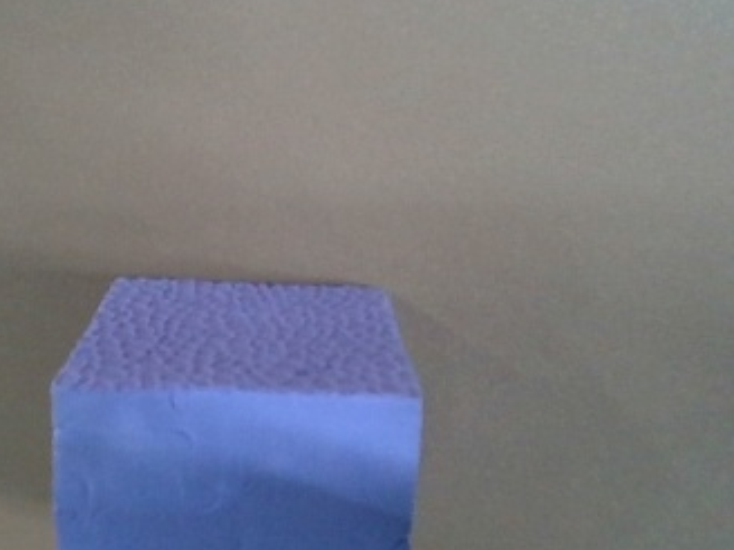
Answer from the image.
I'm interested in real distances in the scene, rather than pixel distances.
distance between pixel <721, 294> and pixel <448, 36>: 82 millimetres
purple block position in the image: <236, 501>
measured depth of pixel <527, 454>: 208 millimetres
